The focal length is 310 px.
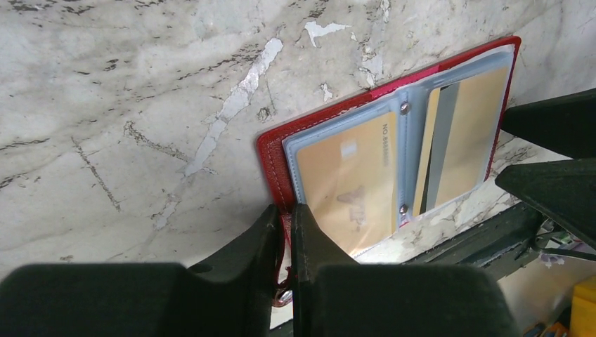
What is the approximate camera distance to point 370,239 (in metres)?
0.19

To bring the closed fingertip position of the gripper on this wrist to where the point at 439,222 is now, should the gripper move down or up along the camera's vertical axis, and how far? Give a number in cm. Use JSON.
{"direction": "down", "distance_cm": 2.0}

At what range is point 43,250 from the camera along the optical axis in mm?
110

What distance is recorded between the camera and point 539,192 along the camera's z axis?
14.9 centimetres

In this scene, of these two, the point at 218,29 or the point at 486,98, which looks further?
the point at 486,98

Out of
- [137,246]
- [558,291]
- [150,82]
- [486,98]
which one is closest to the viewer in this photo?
[150,82]

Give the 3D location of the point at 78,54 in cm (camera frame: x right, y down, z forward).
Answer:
(-6.5, -3.5, 8.8)

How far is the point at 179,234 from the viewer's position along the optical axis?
0.436 ft

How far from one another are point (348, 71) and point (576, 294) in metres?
0.75

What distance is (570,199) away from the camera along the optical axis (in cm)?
14.3

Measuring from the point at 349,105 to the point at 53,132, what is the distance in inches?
4.38

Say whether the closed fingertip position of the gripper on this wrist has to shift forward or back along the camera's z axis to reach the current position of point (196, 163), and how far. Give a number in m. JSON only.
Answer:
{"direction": "back", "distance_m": 0.028}

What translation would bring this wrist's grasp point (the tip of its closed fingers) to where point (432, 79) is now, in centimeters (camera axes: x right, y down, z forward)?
(7.4, -6.5, 0.4)

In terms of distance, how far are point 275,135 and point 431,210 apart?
0.15 meters

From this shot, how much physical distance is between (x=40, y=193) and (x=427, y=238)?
0.773 feet

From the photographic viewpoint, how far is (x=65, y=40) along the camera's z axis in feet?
0.28

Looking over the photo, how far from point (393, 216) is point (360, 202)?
0.04m

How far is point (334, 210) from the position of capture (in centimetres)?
16.0

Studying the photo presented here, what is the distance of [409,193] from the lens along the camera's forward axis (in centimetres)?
18.2

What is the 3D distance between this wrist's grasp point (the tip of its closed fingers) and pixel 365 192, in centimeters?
4.5

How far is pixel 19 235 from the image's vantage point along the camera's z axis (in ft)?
0.34

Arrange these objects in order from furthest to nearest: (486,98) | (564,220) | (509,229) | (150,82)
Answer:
(509,229) > (486,98) > (564,220) > (150,82)

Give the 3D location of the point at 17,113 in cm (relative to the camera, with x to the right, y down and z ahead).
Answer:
(-8.3, -1.7, 8.8)

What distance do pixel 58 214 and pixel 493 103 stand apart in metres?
0.22

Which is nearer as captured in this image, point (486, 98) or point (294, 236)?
point (294, 236)

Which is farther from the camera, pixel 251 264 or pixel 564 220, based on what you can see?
pixel 564 220

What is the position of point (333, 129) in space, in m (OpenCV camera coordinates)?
(0.014, -0.019, 0.136)
